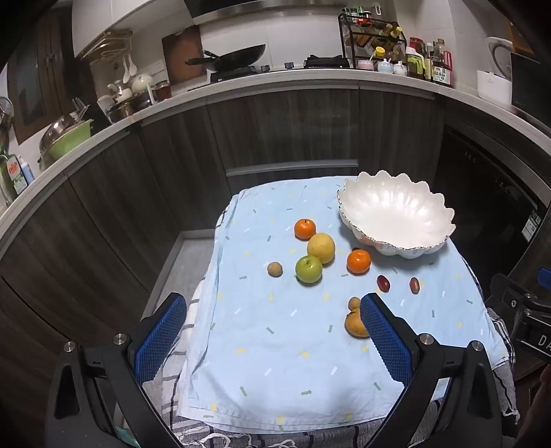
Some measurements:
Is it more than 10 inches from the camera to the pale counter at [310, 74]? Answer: Yes.
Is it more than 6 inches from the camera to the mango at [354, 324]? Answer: Yes.
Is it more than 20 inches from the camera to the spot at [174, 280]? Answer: Yes.
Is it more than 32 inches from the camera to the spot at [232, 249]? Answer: No.
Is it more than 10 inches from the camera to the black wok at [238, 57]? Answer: Yes.
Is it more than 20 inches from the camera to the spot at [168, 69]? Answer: Yes.
